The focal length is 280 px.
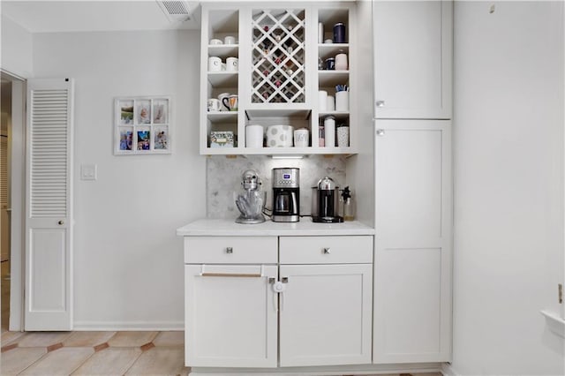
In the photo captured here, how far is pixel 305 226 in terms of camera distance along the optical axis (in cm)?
173

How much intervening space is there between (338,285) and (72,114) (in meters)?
2.28

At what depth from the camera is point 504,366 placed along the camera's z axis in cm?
128

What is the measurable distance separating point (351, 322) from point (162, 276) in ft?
4.77

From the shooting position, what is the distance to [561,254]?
3.33ft

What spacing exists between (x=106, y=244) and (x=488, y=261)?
251cm

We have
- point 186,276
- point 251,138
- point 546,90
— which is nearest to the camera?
point 546,90

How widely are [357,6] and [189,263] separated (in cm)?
194

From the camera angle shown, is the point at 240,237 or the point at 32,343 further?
the point at 32,343

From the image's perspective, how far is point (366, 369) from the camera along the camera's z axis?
168cm

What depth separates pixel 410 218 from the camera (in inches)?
64.1

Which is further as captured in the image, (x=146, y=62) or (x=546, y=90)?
(x=146, y=62)

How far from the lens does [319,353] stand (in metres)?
1.60

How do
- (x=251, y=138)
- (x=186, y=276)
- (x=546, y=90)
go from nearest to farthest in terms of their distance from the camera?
(x=546, y=90) → (x=186, y=276) → (x=251, y=138)

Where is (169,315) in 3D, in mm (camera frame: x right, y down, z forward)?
(-880, 989, 2201)

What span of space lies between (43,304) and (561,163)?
10.4 ft

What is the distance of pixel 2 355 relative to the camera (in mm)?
1881

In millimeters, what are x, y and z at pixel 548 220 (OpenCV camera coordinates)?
(1000, 121, 1066)

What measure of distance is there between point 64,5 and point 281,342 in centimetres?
259

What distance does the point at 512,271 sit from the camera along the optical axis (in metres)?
1.23

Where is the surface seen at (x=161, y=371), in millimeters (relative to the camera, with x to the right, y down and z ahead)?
(-731, 1103, 1708)

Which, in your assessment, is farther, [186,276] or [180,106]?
[180,106]

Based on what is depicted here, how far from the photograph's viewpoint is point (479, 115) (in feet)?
4.68
